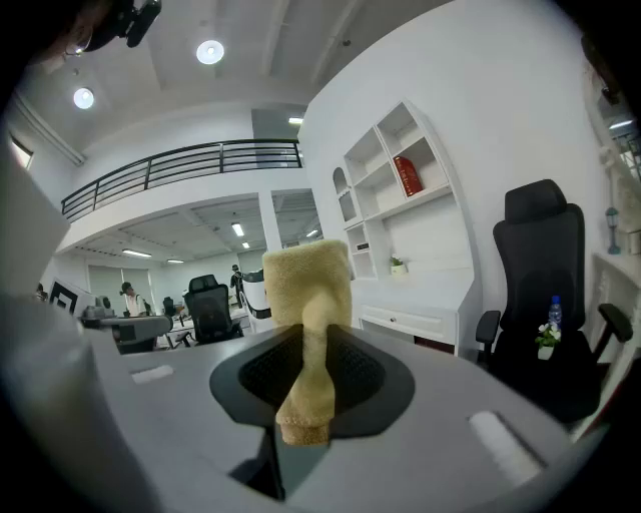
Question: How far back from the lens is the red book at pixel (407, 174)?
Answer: 81 centimeters

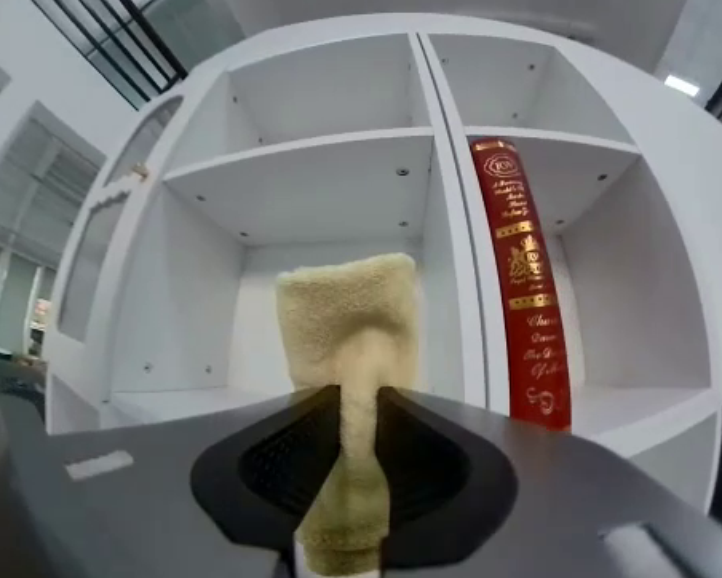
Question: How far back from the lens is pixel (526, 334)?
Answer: 15 centimeters

